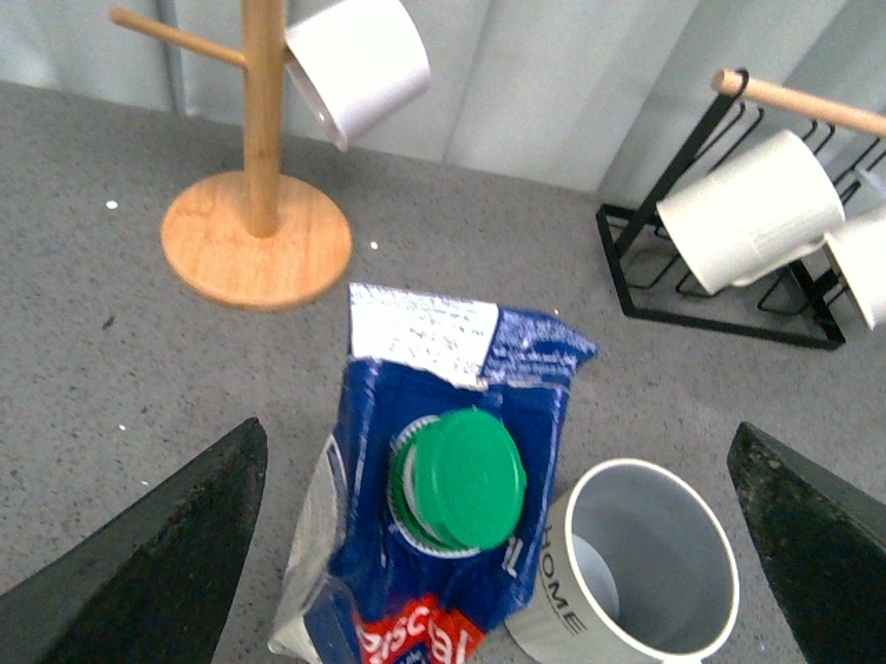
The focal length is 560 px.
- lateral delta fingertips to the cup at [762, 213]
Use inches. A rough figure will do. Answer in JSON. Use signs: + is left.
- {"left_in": -8}
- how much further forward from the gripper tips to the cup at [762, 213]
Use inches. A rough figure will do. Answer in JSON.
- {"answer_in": 11}
